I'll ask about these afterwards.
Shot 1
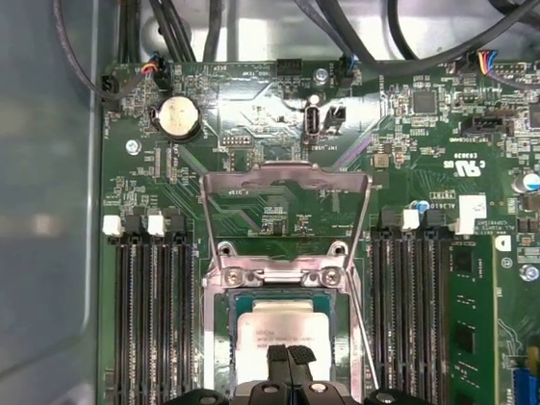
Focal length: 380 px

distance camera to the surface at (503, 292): 0.185 metres
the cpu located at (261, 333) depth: 0.175 metres
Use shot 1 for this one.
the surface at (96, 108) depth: 0.190 metres
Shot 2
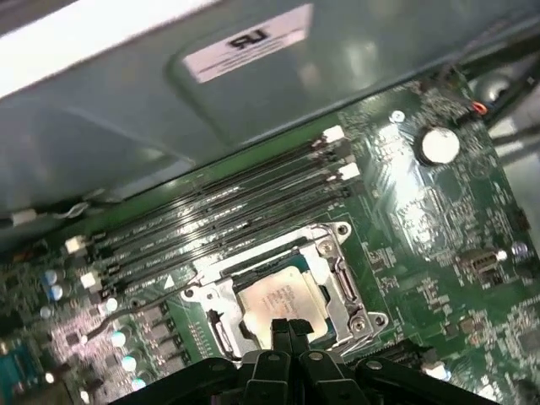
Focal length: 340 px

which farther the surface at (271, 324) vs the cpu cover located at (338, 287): The cpu cover located at (338, 287)
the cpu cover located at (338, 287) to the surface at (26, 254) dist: 0.180 metres
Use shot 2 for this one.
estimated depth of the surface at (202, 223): 0.189 metres
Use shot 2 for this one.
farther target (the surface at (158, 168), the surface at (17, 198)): The surface at (158, 168)
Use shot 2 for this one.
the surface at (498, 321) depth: 0.188 metres
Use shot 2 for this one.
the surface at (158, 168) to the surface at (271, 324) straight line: 0.097 metres
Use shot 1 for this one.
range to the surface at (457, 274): 0.172 metres
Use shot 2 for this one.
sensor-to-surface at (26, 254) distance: 0.193 metres
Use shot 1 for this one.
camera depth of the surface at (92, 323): 0.180 metres
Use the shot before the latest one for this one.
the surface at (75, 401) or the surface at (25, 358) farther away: The surface at (75, 401)
